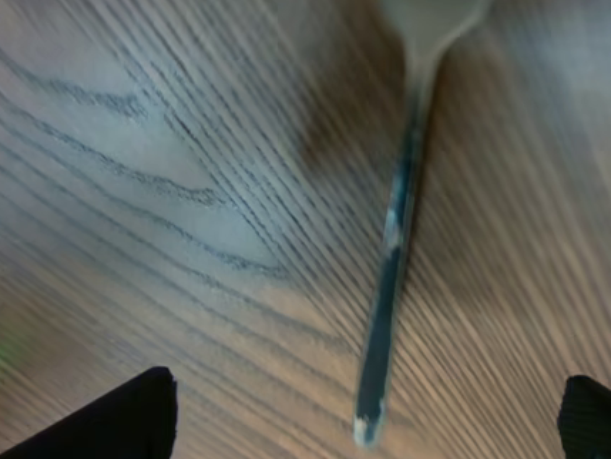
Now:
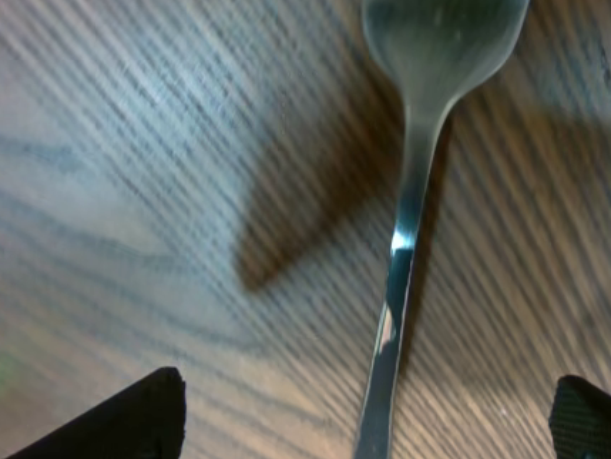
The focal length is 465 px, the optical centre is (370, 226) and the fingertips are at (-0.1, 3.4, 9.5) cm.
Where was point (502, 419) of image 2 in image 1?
[484, 325]
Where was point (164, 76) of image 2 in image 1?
[220, 32]
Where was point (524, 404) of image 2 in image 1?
[502, 309]
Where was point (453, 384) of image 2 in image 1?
[444, 293]
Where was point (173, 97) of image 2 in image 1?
[225, 50]
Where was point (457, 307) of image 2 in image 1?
[446, 222]
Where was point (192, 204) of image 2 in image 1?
[235, 142]
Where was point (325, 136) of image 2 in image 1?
[347, 79]
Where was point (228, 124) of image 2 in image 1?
[269, 71]
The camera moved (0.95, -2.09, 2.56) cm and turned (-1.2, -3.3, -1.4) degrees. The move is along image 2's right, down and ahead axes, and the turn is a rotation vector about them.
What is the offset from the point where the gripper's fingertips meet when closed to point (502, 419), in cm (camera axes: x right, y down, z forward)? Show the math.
Same point in image 1: (484, 325)
Lens distortion: small
Corrected for the turn = (484, 325) rotated by (1.2, 3.3, 1.4) degrees = (510, 319)
Parallax in y = 319 - 419 = -100 px
Pixels from centre = 319 - 226 = 93 px
Depth = (focal length × move down - pixels from centre × move ahead) / parallax = (465 × (-2.09) - 93 × 2.56) / (-100) = (-971.85 - 238.08) / (-100) = -1209.93 / (-100) = 12.1 cm
Right of the camera = (x - centre x) × depth / focal length = (502 - 370) × 12.1 / 465 = 3.4 cm
Down from the camera = (y - centre y) × depth / focal length = (419 - 226) × 12.1 / 465 = 5.0 cm
Offset = (right, down, depth) - fingertips = (3.4, 5.0, 12.1) - (-0.1, 3.4, 9.5) = (3.5, 1.6, 2.6) cm
Would the fingertips close on that exact spot? no
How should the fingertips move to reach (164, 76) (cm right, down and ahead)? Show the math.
Same point in image 1: (220, 32)
Lens distortion: small
Corrected for the turn = (220, 32) rotated by (1.2, 3.3, 1.4) degrees = (253, 21)
Parallax in x = 253 - 164 = 89 px
Pixels from centre = 253 - 370 = -117 px
Depth = (focal length × move right - pixels from centre × move ahead) / parallax = (465 × 0.95 - (-117) × 2.56) / 89 = (441.75 - (-299.52)) / 89 = 741.27 / 89 = 8.3 cm
Right of the camera = (x - centre x) × depth / focal length = (164 - 370) × 8.3 / 465 = -3.7 cm
Down from the camera = (y - centre y) × depth / focal length = (76 - 226) × 8.3 / 465 = -2.7 cm
Offset = (right, down, depth) - fingertips = (-3.7, -2.7, 8.3) - (-0.1, 3.4, 9.5) = (-3.6, -6.1, -1.2) cm
Would the fingertips close on that exact spot? no
